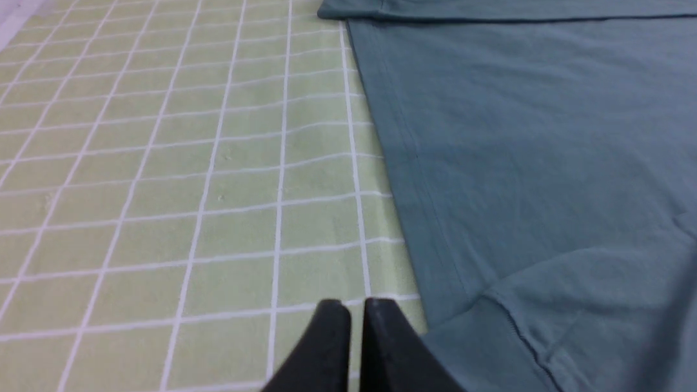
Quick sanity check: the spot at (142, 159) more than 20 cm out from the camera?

Yes.

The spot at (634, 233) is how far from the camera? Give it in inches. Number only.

12.0

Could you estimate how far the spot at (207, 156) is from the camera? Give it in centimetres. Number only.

38.9

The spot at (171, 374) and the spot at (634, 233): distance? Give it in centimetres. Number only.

23.9

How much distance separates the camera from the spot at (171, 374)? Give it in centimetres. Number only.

26.2

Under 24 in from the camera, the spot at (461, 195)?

Yes.

